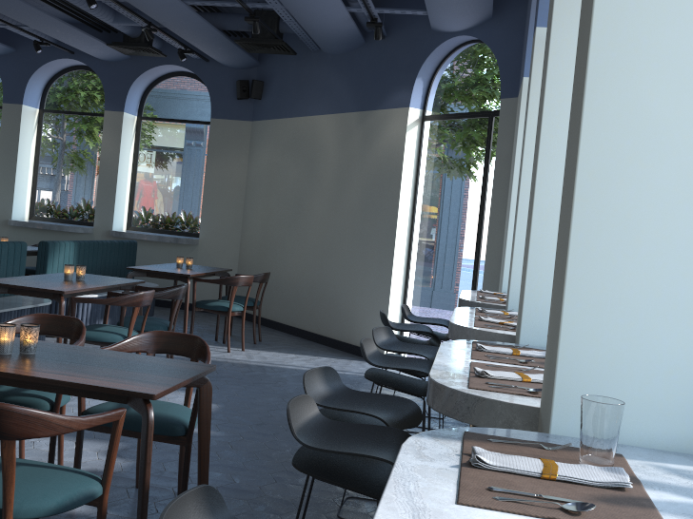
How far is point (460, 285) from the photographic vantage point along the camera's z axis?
8.31 metres

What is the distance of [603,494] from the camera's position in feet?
4.83

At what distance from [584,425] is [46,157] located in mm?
12041

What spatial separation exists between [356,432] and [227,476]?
2.00m

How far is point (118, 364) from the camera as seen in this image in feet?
11.2

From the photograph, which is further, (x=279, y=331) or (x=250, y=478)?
(x=279, y=331)

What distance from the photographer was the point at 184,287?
6750 millimetres

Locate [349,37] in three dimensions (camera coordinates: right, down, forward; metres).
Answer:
(0.04, -2.39, 9.00)

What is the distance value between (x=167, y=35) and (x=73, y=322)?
640 cm

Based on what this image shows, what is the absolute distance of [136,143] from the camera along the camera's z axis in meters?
12.2

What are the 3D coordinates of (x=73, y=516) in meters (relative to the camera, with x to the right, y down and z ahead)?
(-1.21, 1.15, 3.73)

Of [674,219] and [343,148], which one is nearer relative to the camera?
[674,219]

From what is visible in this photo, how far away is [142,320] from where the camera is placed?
22.0 feet

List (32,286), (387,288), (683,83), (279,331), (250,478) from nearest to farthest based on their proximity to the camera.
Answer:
(683,83), (250,478), (32,286), (387,288), (279,331)

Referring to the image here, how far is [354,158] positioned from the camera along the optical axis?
31.0 feet

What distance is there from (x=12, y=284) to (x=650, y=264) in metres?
5.00

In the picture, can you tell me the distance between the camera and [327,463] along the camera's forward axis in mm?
2586

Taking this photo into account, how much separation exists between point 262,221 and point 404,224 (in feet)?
9.11

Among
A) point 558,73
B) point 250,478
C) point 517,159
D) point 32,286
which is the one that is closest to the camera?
point 558,73

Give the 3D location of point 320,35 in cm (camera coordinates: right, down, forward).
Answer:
(-28, -240, 894)

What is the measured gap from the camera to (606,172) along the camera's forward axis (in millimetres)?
1879

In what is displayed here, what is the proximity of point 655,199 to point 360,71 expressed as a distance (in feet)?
25.8

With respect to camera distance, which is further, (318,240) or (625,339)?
(318,240)
